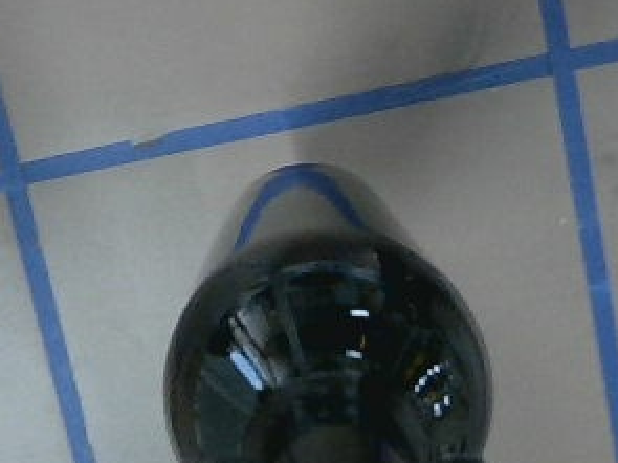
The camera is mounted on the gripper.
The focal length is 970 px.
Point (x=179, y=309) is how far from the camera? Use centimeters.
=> 43.4 cm
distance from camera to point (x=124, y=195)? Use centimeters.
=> 42.1 cm
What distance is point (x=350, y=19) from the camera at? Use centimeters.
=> 40.7 cm
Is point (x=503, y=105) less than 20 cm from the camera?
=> no
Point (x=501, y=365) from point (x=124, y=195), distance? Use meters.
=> 0.185 m
